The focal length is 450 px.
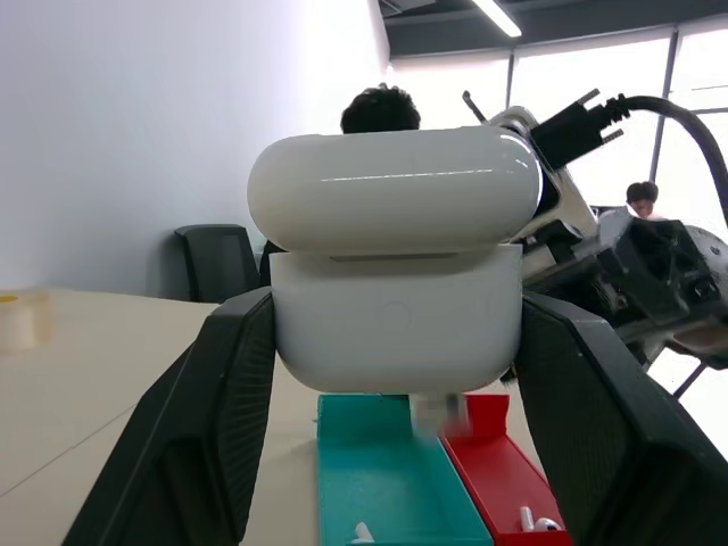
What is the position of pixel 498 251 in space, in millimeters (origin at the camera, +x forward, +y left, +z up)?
(86, -26, 4)

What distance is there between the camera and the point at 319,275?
0.09 meters

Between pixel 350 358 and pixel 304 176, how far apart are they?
0.118 feet

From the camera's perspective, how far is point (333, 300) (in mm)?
88

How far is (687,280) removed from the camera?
16.7 cm

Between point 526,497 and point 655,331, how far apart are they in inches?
6.87

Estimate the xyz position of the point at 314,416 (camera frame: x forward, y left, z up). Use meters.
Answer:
(0.384, 0.043, -0.121)

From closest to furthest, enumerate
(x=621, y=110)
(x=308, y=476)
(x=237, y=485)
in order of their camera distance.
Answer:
1. (x=237, y=485)
2. (x=621, y=110)
3. (x=308, y=476)

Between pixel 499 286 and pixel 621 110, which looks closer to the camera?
pixel 499 286

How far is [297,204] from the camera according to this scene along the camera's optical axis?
78 millimetres

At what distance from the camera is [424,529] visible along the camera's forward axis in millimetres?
255

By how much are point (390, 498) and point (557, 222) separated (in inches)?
7.97

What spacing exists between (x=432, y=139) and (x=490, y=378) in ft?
0.15

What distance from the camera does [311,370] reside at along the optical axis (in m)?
0.09

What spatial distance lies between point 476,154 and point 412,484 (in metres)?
0.27

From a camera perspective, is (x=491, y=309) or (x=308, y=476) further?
(x=308, y=476)

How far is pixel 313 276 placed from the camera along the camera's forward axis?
0.289 ft

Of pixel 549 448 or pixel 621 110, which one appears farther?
pixel 621 110

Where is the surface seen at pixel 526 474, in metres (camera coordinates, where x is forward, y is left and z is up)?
(0.317, -0.115, -0.143)

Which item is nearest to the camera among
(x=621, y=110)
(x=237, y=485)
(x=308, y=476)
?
(x=237, y=485)

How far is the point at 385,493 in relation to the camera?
28.7cm

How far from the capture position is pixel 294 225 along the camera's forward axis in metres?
0.08
